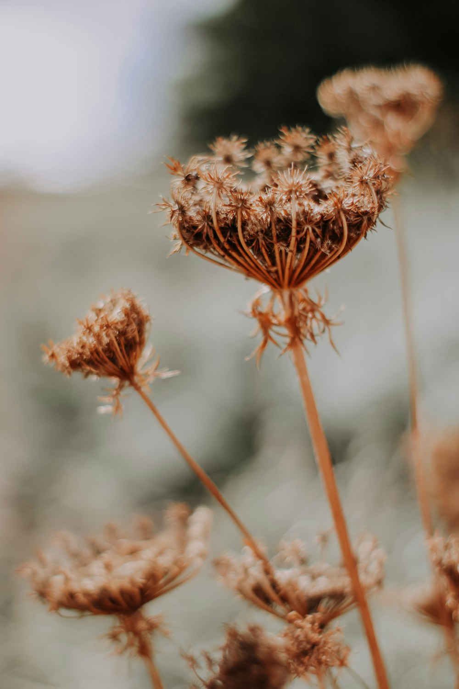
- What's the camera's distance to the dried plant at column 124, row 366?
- Roughly 6.7 inches.
